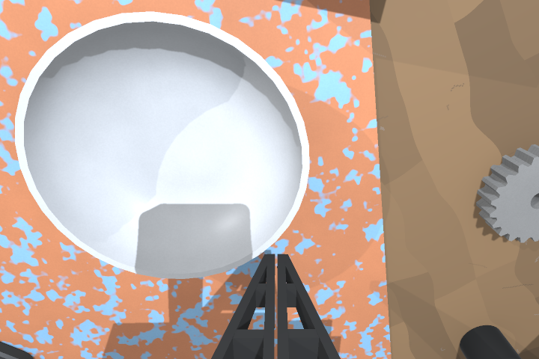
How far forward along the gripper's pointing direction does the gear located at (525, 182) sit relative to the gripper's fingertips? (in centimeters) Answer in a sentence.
The axial distance from the jaws to the gear located at (525, 182) is 3.7 cm.
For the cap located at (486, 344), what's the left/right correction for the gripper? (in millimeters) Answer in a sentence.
Lining my fingers up with the cap located at (486, 344) takes a sideways move of 133 mm to the right.
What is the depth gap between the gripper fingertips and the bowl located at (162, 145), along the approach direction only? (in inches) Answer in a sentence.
In the gripper's forward direction, the gap from the tips to the bowl located at (162, 145) measures 1.4 in.
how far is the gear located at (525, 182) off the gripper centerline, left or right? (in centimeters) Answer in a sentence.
To line the gripper up with the gear located at (525, 182), it needs to move 12.6 cm to the right.
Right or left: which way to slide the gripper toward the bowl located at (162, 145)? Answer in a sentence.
Horizontally, the bowl located at (162, 145) is offset from the gripper to the left.
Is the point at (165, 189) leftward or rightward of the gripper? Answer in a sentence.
To reach the point at (165, 189), the hand has to go left.
